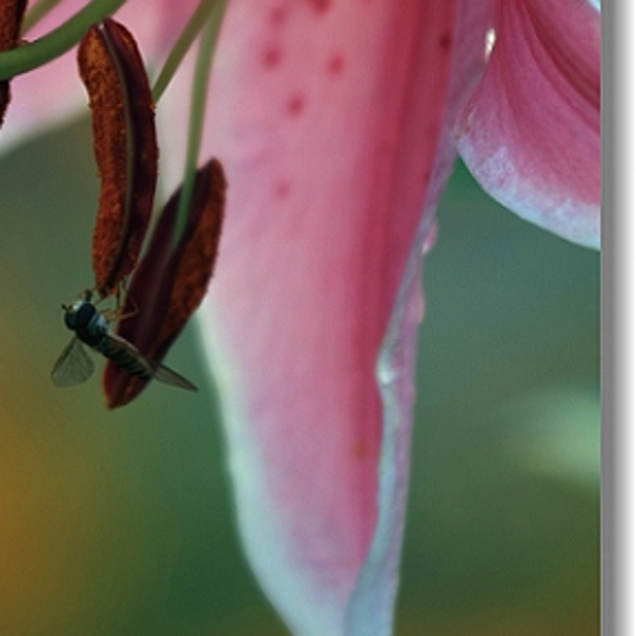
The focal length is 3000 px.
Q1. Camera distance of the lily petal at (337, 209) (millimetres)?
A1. 265 mm

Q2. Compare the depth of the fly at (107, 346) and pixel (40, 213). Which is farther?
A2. pixel (40, 213)

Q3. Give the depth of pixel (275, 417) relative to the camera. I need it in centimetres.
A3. 26.7 cm

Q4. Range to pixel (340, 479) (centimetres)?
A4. 26.0 cm

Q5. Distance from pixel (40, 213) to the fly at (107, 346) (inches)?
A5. 4.4 in

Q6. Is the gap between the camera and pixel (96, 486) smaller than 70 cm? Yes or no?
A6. yes

